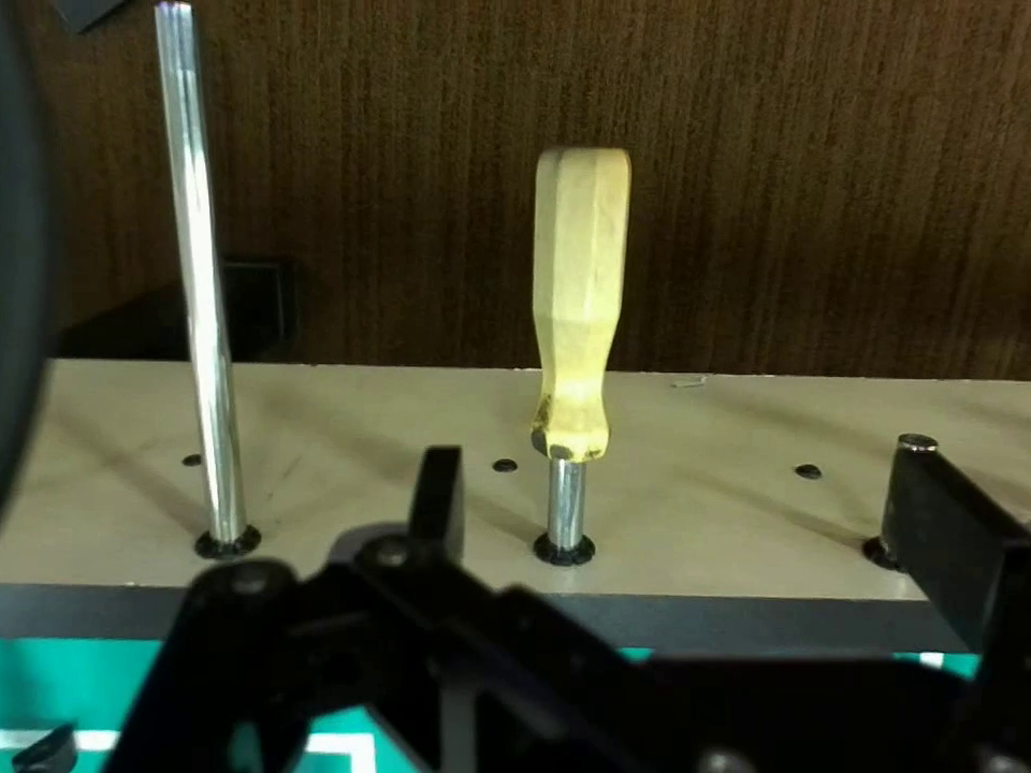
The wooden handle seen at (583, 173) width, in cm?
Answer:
3.3
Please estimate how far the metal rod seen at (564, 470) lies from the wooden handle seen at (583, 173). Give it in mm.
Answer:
120
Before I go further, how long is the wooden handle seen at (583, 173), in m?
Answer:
0.118
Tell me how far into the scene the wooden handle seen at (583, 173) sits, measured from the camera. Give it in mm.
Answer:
278
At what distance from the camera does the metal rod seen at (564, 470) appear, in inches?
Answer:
12.8
